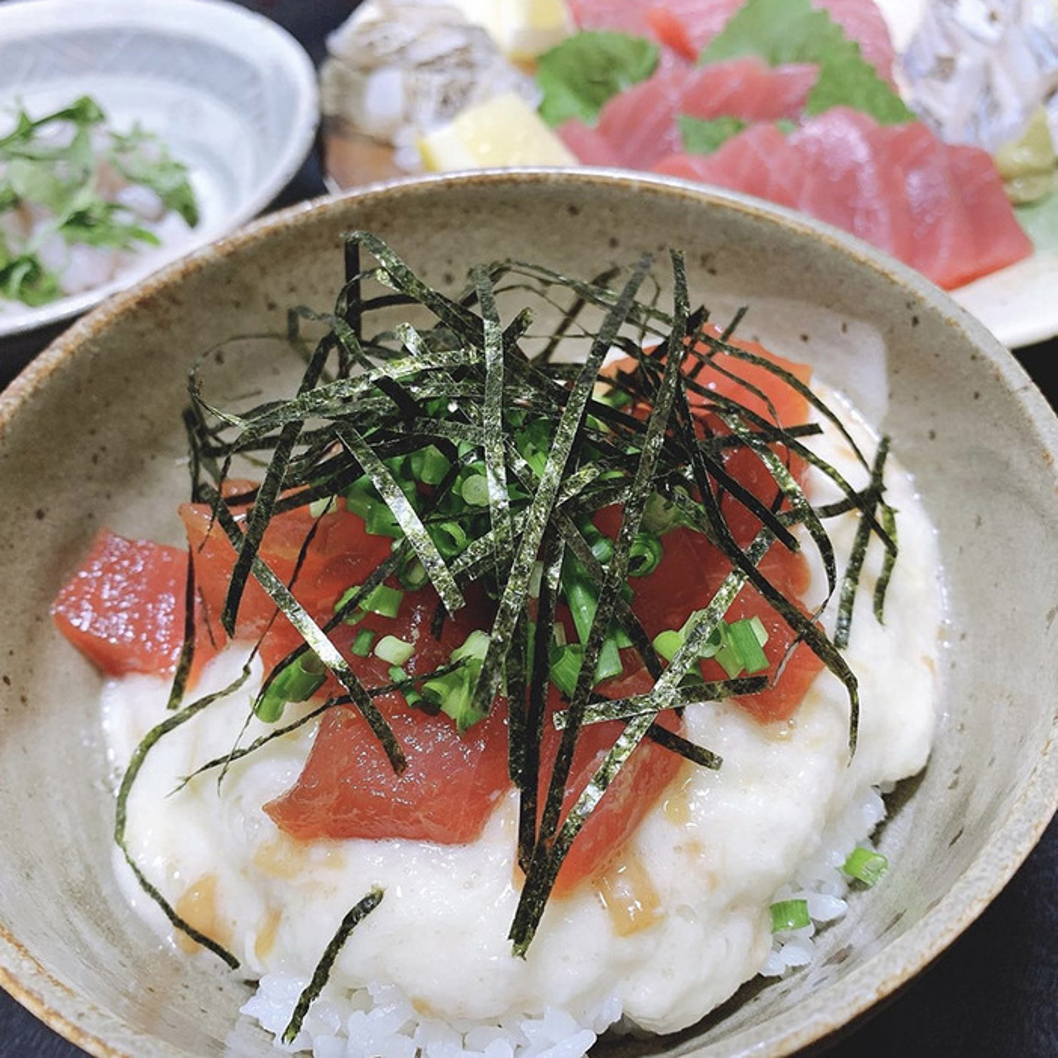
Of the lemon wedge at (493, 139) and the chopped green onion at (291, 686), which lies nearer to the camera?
The chopped green onion.
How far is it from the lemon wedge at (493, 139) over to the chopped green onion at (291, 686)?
Approximately 20.4 cm.
